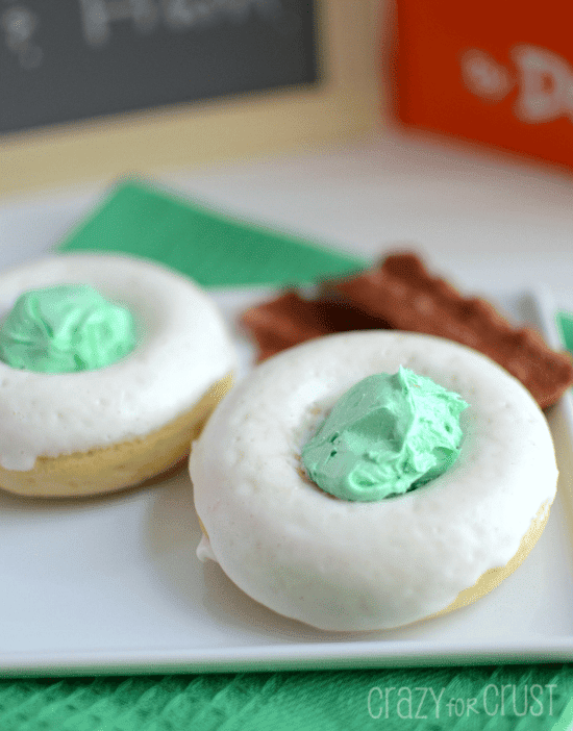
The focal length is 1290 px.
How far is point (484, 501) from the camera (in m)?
0.273
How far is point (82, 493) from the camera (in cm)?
31.5
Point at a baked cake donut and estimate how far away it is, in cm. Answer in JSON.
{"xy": [377, 533], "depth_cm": 26.9}
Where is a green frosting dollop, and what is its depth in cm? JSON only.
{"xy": [384, 437], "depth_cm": 28.4}
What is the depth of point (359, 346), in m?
0.319
